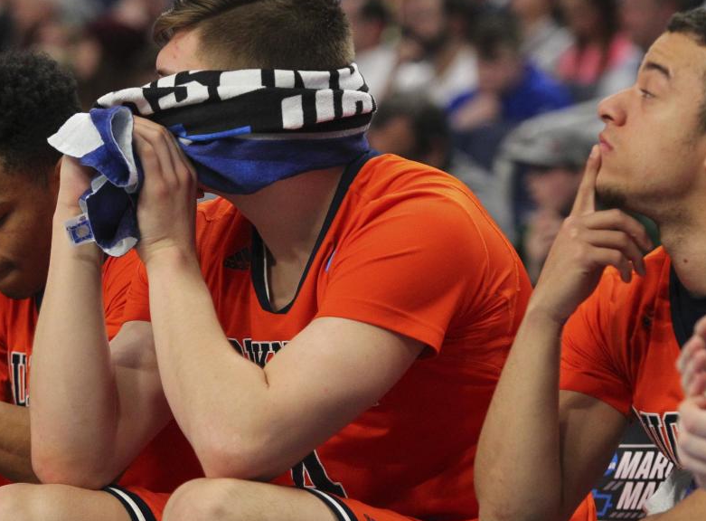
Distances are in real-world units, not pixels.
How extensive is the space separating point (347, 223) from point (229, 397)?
0.69 m

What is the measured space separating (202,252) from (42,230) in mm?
433

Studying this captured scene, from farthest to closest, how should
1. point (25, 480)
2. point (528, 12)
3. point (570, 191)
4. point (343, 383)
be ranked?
point (528, 12)
point (570, 191)
point (25, 480)
point (343, 383)

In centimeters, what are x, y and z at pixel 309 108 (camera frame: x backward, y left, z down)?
(-499, 8, -29)

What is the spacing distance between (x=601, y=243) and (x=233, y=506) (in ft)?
3.06

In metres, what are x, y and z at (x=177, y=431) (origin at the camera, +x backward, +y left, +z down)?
(-5.86, 0.40, 0.39)

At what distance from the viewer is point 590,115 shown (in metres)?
10.6

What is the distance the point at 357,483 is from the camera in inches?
203

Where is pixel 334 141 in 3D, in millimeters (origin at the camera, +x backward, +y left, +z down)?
(-5159, 36, -238)

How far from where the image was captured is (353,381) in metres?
4.57

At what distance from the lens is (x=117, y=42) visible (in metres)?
14.4

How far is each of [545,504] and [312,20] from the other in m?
1.10

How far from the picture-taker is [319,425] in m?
4.55

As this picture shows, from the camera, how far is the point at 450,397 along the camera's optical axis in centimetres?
520

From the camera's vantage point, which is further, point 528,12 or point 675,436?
point 528,12

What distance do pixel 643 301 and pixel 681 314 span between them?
19 centimetres

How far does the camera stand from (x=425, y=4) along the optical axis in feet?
56.7

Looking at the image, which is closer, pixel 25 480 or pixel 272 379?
pixel 272 379

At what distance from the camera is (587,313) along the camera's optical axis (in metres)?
5.31

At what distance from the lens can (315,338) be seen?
4627mm

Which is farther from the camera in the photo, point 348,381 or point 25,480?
point 25,480

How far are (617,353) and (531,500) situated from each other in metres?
0.43

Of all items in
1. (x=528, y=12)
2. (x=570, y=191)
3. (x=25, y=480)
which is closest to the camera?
(x=25, y=480)
